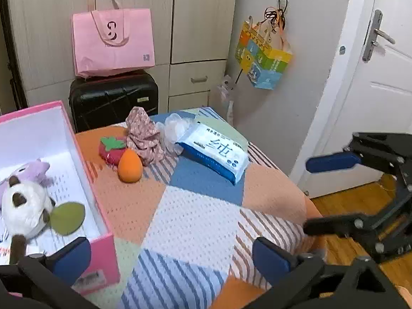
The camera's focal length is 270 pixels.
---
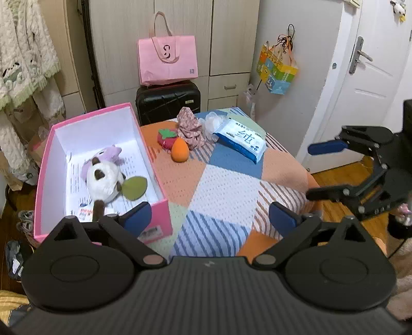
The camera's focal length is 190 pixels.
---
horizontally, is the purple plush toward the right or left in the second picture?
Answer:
Left
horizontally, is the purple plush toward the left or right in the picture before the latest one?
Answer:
Left
